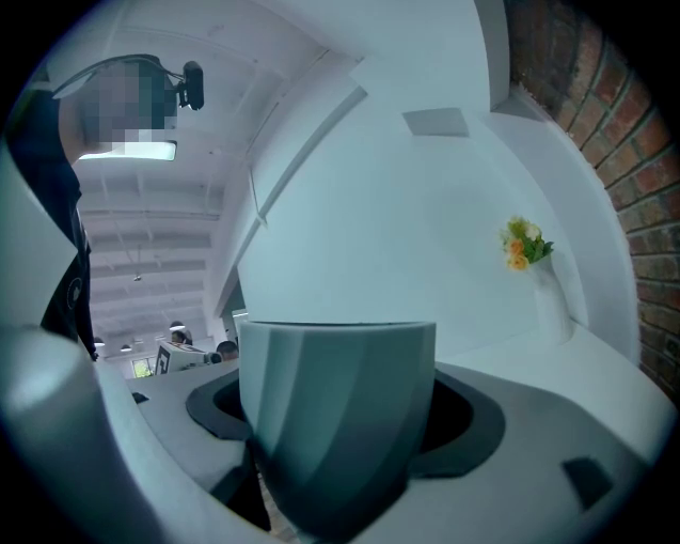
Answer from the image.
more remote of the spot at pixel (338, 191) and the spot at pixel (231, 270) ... spot at pixel (231, 270)
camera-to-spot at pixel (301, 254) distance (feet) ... 3.4
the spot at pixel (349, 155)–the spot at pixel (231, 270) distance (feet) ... 7.0
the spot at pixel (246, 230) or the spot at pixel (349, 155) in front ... spot at pixel (349, 155)
